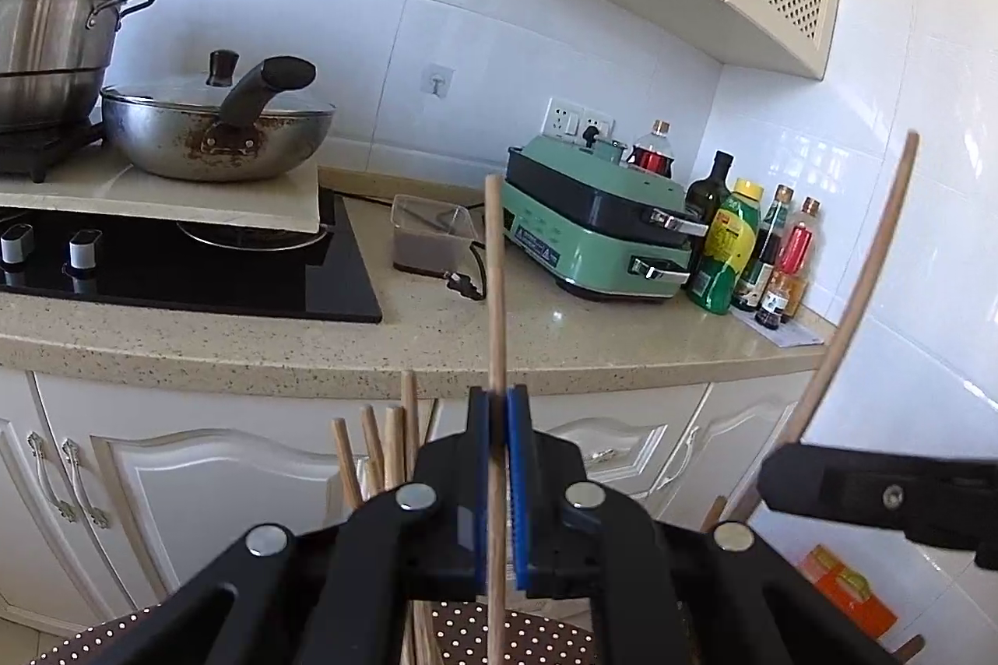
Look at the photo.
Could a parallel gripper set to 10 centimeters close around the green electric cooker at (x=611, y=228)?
No.

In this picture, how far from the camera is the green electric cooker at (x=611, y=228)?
24.6 inches.

